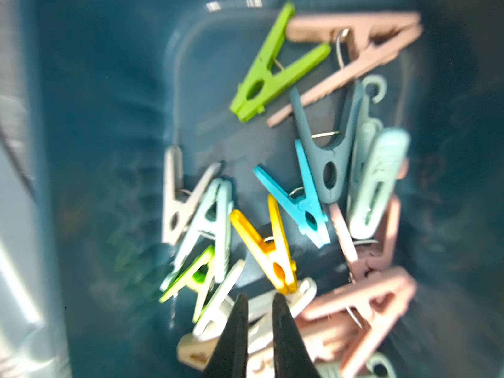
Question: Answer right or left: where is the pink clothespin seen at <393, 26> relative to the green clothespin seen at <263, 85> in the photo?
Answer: Right

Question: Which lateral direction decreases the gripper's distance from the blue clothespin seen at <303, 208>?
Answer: Right

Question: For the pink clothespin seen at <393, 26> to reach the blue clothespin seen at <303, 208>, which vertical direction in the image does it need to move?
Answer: Down

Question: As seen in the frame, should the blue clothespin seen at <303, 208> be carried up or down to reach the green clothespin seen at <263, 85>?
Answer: Up

